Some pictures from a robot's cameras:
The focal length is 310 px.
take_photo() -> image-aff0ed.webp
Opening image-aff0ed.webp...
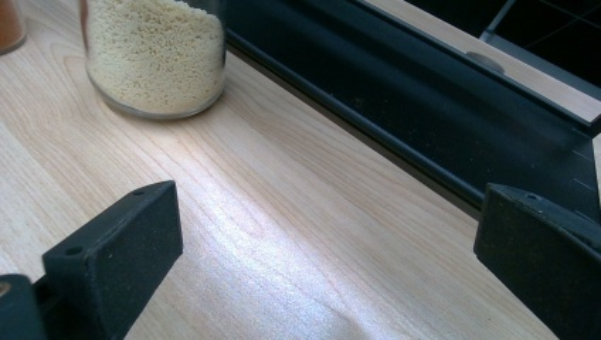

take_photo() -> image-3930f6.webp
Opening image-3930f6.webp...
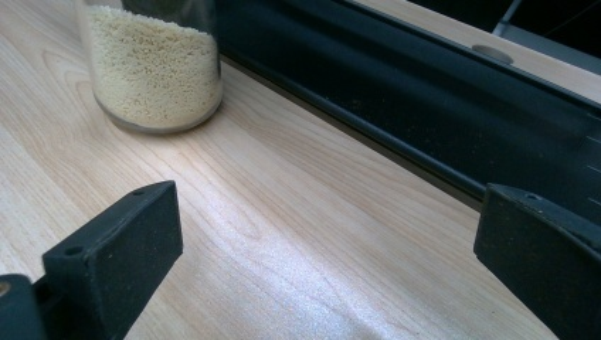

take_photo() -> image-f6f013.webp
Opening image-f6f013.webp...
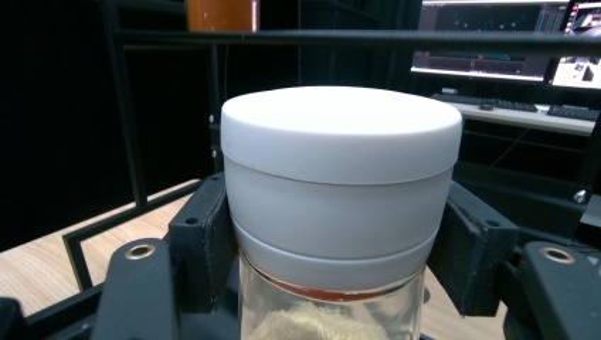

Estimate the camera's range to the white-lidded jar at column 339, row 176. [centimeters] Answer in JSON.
{"answer_cm": 6}
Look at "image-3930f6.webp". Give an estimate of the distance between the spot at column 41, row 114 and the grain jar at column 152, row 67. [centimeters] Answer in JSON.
{"answer_cm": 7}
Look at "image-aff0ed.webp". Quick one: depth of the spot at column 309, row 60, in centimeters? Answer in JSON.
{"answer_cm": 19}
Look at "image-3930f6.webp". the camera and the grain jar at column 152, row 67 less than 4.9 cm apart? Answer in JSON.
{"answer": false}
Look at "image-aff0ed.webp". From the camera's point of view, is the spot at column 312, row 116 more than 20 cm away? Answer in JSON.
{"answer": false}
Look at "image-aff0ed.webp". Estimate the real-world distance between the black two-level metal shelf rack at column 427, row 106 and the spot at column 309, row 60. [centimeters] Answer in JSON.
{"answer_cm": 8}
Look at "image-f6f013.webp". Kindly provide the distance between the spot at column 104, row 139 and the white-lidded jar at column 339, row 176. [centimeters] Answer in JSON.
{"answer_cm": 130}
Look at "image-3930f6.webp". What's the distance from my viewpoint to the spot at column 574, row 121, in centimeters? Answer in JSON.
{"answer_cm": 21}
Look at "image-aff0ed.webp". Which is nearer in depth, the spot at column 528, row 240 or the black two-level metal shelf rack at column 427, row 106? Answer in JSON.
{"answer": "spot at column 528, row 240"}
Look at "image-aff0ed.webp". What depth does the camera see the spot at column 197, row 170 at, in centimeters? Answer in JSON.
{"answer_cm": 13}
